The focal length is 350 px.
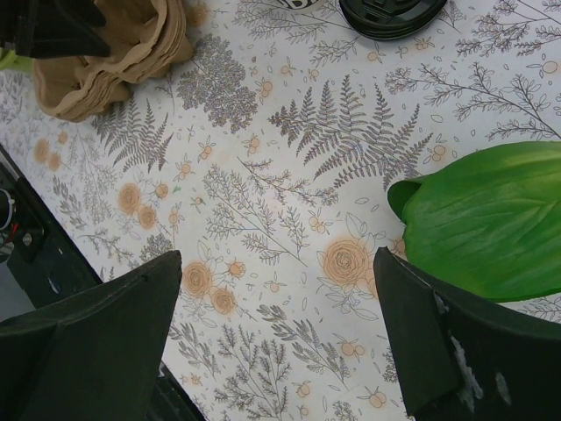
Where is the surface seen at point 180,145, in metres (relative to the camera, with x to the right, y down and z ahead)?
(-0.119, -0.082, 0.407)

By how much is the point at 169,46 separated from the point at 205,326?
30.0cm

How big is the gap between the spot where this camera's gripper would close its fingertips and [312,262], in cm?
18.3

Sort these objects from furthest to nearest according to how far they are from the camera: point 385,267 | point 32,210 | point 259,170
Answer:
point 32,210, point 259,170, point 385,267

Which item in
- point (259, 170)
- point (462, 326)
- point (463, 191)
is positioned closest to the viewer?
point (462, 326)

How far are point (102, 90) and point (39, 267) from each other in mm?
306

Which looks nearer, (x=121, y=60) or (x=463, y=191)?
(x=463, y=191)

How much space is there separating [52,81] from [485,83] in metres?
0.478

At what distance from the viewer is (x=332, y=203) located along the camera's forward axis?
32.2 centimetres

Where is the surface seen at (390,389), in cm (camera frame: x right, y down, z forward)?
(9.3, 14.9, 29.1)

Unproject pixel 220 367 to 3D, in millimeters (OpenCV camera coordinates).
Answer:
(-65, 163, 367)

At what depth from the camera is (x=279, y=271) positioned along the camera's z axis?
1.122ft

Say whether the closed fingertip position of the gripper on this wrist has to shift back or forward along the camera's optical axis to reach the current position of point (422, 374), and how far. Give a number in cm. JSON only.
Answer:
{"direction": "back", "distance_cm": 5.0}

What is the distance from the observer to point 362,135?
1.025 feet

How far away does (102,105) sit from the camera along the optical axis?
0.408m

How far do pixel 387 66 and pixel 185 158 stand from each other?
23.8cm

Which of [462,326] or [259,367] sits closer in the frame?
[462,326]

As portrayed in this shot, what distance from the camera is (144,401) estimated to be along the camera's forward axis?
0.359ft

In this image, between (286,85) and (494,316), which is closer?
(494,316)

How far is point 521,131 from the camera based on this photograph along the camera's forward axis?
25.9 centimetres

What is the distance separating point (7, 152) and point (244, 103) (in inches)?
18.62

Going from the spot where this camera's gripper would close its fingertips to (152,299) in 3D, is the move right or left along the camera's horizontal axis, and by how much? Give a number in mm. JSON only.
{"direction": "left", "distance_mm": 42}

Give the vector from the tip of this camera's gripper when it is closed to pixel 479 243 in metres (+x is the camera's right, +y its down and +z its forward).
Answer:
(0.123, -0.001, 0.060)

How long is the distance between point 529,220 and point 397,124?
136mm

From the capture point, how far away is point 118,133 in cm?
45.5

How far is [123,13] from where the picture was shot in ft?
1.293

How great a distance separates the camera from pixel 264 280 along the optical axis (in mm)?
349
